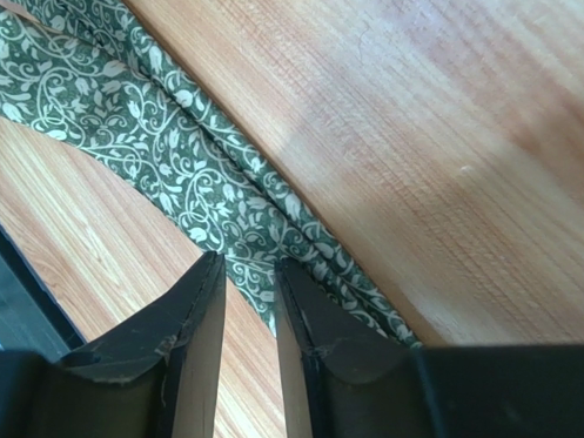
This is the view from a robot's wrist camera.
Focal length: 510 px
Question: If you stretched a string from pixel (82, 0) straight to pixel (478, 163), how long would it be?
Answer: 12.6 cm.

Question: Between pixel (437, 277) and pixel (228, 402), how far is it?
Answer: 12.7 cm.

Question: Pixel (437, 277) — depth?
Answer: 12.6 cm.

Question: How much depth separates pixel (82, 0) from pixel (131, 288)?
Answer: 7.7 cm.

Question: How far back from the lens is pixel (228, 402)?
Answer: 21.6 cm.

Question: For this image, determine the depth of pixel (162, 113).
Answer: 14.8 cm.

Question: What is the direct line distance between pixel (131, 288) and pixel (162, 113)?
Answer: 10.7 cm.

